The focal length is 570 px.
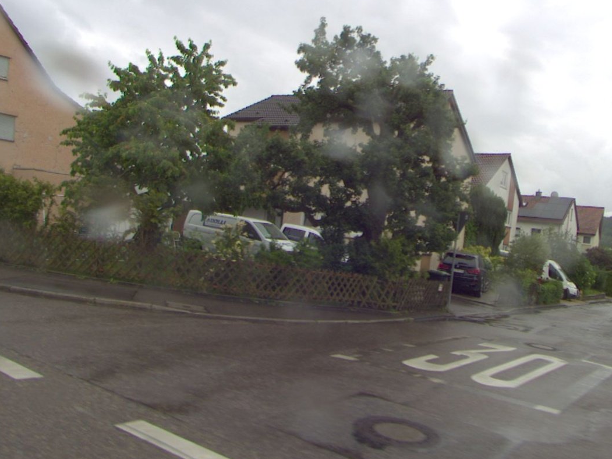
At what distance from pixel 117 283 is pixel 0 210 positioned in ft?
10.9

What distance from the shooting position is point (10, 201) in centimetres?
1292

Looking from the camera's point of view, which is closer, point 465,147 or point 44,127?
point 44,127

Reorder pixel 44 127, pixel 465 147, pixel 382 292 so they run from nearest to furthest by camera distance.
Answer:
pixel 382 292 → pixel 44 127 → pixel 465 147

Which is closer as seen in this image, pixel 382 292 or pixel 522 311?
pixel 382 292

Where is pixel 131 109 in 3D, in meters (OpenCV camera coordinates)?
(-4.73, -3.13, 15.93)

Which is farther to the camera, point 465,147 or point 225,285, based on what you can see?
point 465,147

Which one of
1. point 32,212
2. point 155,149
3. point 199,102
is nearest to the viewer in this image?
point 32,212

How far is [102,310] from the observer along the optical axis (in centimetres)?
1007

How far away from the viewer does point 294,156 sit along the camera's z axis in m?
13.6

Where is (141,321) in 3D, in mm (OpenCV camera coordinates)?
(-2603, 1407, 9196)

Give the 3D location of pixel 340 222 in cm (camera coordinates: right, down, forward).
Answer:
(95, -19, 1531)

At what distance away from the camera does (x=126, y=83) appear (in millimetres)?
17083

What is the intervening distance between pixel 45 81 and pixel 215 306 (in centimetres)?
2188

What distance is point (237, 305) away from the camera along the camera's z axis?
12.3 m

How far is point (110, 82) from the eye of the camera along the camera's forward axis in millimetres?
17876

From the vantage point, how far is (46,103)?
28805 mm

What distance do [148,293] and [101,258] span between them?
1367 mm

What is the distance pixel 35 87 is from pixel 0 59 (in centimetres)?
177

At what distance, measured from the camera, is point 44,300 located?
1016cm

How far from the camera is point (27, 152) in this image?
28.4m

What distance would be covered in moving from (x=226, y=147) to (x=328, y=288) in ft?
16.1

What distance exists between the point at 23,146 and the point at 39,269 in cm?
1771
